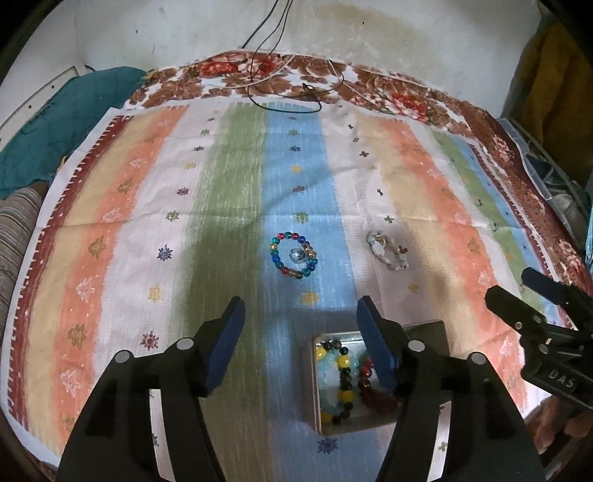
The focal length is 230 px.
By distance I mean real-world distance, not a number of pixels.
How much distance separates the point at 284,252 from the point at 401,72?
0.94 metres

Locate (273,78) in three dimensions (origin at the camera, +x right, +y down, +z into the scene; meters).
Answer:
(-0.088, -0.544, 0.601)

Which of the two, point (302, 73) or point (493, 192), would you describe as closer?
point (493, 192)

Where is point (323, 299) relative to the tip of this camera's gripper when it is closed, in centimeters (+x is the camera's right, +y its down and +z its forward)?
(2.8, 3.0, 13.5)

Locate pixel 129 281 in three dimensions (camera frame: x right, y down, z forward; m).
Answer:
(-0.219, 0.047, 0.231)

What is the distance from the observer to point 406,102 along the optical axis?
2.096 ft

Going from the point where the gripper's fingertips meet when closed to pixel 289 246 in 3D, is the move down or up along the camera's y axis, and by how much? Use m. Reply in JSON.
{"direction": "up", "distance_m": 0.032}

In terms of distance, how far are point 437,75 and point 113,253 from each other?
1.24 metres

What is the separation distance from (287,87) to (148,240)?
1.970 ft

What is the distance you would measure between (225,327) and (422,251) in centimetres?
32.0

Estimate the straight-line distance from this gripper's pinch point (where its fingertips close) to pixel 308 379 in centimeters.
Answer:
13.2

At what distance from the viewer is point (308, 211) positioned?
0.33 metres

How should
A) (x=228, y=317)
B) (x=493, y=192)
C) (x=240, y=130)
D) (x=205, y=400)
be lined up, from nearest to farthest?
(x=228, y=317) < (x=205, y=400) < (x=240, y=130) < (x=493, y=192)

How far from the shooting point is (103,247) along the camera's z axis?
0.809 feet

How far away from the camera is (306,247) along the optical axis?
0.986ft

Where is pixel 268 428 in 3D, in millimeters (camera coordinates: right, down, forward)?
(-32, 184, 173)

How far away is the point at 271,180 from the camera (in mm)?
361

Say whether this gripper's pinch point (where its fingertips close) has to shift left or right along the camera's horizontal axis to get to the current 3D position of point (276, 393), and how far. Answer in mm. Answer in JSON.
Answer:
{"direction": "left", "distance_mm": 24}

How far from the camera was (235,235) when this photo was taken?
0.30 meters

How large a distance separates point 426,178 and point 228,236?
0.42 meters

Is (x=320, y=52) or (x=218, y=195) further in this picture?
(x=320, y=52)

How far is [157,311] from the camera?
220mm

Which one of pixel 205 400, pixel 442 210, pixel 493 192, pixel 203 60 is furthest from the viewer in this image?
pixel 203 60

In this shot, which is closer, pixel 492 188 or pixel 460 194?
pixel 460 194

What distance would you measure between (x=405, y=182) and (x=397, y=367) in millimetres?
414

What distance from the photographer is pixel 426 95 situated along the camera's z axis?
0.70 metres

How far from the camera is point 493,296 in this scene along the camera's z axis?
0.366ft
